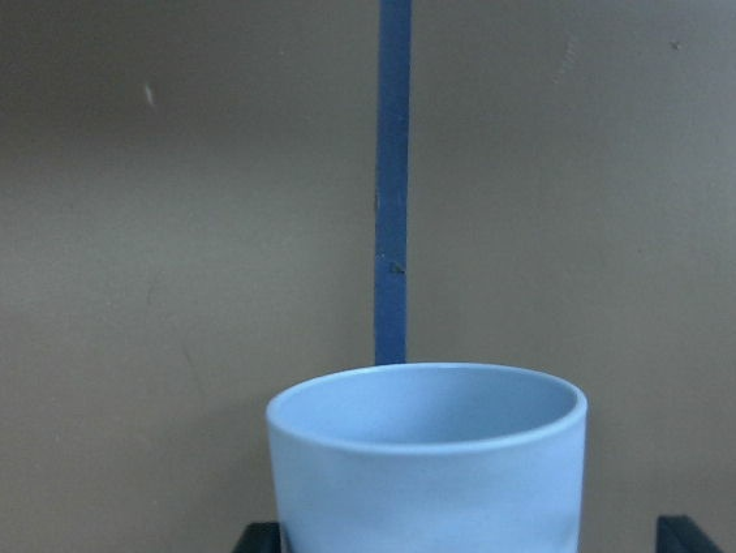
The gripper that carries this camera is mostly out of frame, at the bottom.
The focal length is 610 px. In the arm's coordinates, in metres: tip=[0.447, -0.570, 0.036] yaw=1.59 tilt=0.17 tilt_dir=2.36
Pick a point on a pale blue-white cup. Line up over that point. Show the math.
Pale blue-white cup: pixel (430, 476)
Where the gripper would land: (464, 533)
Error right in the picture ≈ -0.013 m
Error up in the picture ≈ 0.023 m
Picture right, in the arm's axes = (cos(yaw), sin(yaw)) = (cos(1.59), sin(1.59)) = (-0.019, 1.000)
Picture up, in the arm's axes = (-sin(yaw), cos(yaw)) = (-1.000, -0.019)
Move = error right · picture right + error up · picture up = -0.013 · (-0.019, 1.000) + 0.023 · (-1.000, -0.019) = (-0.023, -0.013) m
New position = tip + move = (0.447, -0.570) + (-0.023, -0.013) = (0.424, -0.583) m
Length of the move = √((-0.023)² + (-0.013)²) = 0.026 m
Already lined up (within 0.02 m)? 0.026 ≥ 0.02, so no
